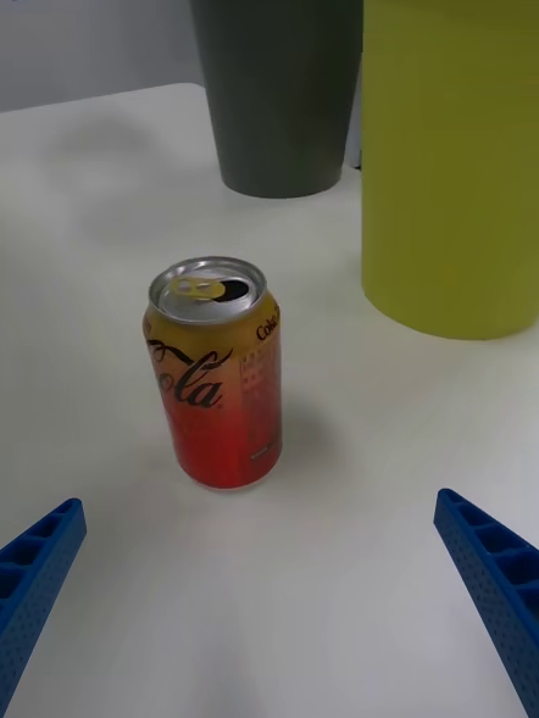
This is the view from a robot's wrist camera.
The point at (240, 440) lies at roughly 25cm from the camera.
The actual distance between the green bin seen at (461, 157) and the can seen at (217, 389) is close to 21cm.
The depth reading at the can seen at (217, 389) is 22cm.
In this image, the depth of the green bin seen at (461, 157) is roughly 29cm.
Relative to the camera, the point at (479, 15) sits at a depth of 24cm.
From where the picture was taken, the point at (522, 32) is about 23cm away.
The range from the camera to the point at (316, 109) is 53cm.
